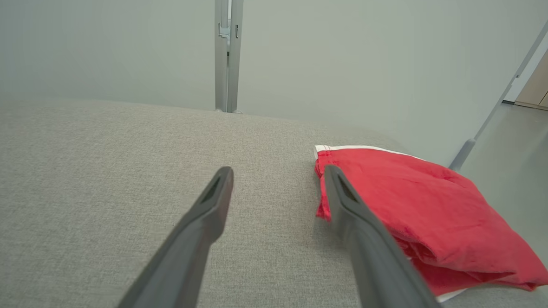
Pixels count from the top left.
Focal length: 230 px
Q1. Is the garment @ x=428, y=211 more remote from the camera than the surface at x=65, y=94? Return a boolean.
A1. false

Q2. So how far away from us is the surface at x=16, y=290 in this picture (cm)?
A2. The camera is 15.1 cm from the surface at x=16, y=290.

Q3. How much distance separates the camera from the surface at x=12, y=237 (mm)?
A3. About 178 mm.

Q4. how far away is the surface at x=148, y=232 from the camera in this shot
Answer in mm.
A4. The surface at x=148, y=232 sits about 204 mm away.

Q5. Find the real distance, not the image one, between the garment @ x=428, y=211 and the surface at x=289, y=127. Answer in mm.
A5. Roughly 287 mm.

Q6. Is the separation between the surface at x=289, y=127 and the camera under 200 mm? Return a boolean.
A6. false

